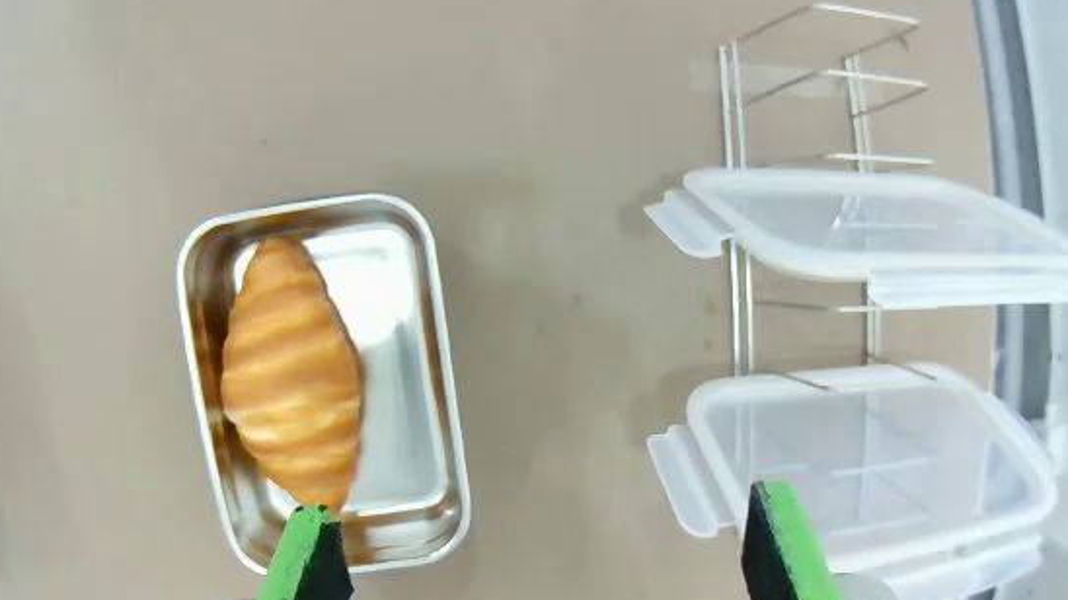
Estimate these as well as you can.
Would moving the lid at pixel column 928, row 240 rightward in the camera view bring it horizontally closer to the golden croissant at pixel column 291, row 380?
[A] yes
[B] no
[B]
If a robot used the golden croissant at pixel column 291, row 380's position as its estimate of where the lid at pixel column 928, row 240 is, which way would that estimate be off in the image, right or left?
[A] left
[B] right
[A]
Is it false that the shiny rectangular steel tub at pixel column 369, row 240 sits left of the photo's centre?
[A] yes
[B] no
[B]
